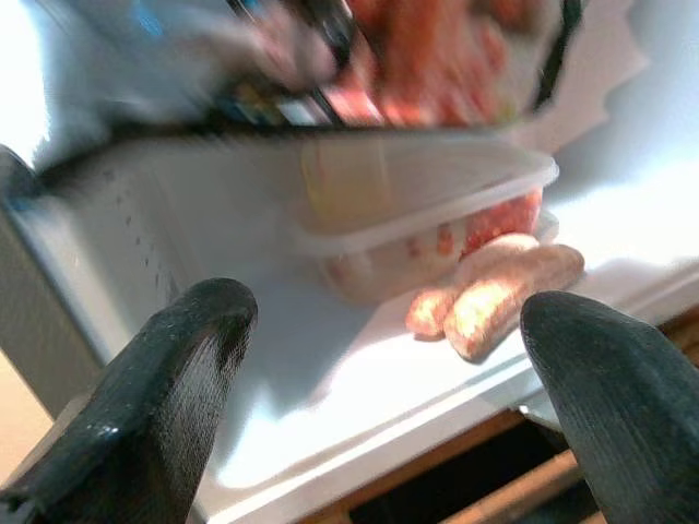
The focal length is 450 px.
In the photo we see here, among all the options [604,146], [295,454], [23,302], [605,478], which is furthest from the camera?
[604,146]

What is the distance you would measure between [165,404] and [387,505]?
7.90 inches

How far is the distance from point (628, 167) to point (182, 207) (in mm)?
343

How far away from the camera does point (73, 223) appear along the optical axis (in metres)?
0.14

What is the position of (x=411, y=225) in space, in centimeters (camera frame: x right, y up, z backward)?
(3.5, 2.1, -26.6)

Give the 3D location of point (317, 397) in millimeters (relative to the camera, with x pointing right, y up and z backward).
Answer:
(-19, -72, -235)

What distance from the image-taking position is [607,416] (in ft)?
0.23

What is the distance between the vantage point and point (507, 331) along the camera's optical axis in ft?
0.77

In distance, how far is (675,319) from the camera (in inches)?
10.69

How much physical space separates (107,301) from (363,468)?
0.14m

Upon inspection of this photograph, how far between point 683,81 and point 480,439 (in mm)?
263

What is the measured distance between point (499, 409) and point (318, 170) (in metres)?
0.17

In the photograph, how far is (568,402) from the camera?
3.27 inches

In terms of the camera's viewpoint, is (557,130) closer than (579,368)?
No

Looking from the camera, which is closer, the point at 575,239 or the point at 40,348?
the point at 40,348

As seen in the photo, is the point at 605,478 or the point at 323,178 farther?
the point at 323,178

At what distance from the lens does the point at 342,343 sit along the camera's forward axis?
0.27 m

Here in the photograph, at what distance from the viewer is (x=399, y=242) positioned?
27.3cm

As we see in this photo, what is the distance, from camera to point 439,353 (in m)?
0.24

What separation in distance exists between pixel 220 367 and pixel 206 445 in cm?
1.4

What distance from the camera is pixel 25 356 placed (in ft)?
0.44

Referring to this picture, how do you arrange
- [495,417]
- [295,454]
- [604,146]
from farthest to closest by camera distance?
[604,146]
[495,417]
[295,454]

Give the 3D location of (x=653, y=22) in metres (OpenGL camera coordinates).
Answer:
(0.196, 0.156, -0.289)
